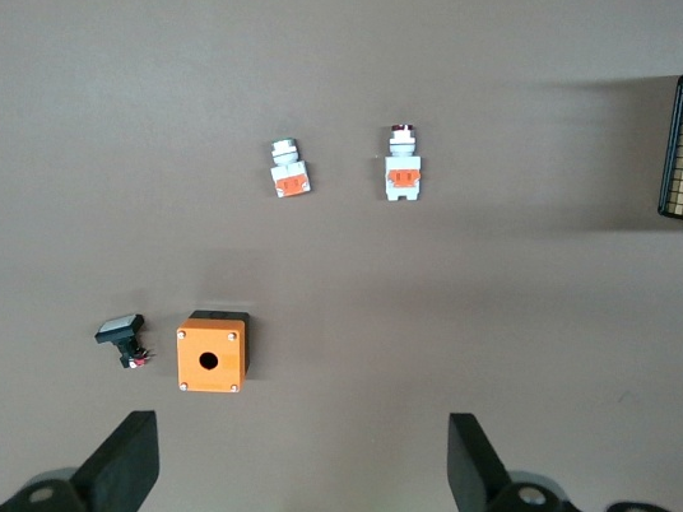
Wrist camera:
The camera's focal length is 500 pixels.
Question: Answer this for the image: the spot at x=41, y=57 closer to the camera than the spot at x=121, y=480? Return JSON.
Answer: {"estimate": false}

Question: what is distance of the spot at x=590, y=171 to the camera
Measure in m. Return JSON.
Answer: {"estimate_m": 0.577}

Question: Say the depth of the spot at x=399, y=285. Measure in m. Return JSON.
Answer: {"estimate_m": 0.607}

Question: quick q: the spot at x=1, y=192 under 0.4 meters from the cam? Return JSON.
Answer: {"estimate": false}

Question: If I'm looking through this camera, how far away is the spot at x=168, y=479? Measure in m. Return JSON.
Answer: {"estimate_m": 0.666}

